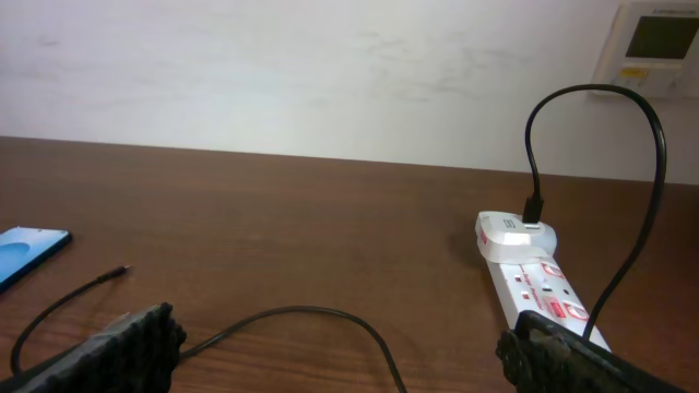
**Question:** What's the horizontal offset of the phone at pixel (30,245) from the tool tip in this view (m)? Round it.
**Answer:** Something like 0.34 m to the left.

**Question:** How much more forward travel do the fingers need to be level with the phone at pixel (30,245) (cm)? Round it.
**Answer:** 25 cm ahead.

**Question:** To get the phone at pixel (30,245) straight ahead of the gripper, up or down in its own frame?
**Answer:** It's down.

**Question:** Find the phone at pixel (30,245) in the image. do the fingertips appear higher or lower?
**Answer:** In the image, the fingertips appear lower than the phone at pixel (30,245).

